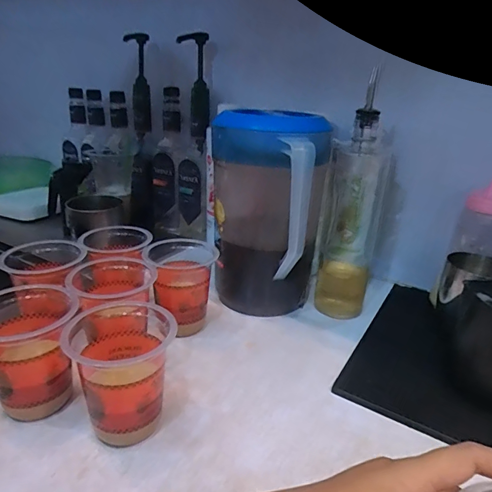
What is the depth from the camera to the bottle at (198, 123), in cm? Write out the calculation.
Opposite edges: (194, 32), (192, 238)
Physical span across the line of sight ≈ 38.2 cm
Apparent span = sqrt((194 - 192)^2 + (238 - 32)^2) = 206 px
Focal length ≈ 400 px
Distance = focal length * physical span / apparent span = 400 * 38.2 / 206 = 74.2 cm
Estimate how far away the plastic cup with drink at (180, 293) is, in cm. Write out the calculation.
Opposite edges: (180, 237), (180, 337)
Physical span across the line of sight ≈ 12.5 cm
Apparent span = 337 - 237 = 100 px
Distance = focal length * physical span / apparent span = 400 * 12.5 / 100 = 50.0 cm
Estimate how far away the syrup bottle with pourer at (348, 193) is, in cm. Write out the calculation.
Opposite edges: (375, 66), (341, 319)
Physical span across the line of sight ≈ 34.7 cm
Apparent span = sqrt((375 - 341)^2 + (319 - 66)^2) = 255 px
Distance = focal length * physical span / apparent span = 400 * 34.7 / 255 = 54.4 cm
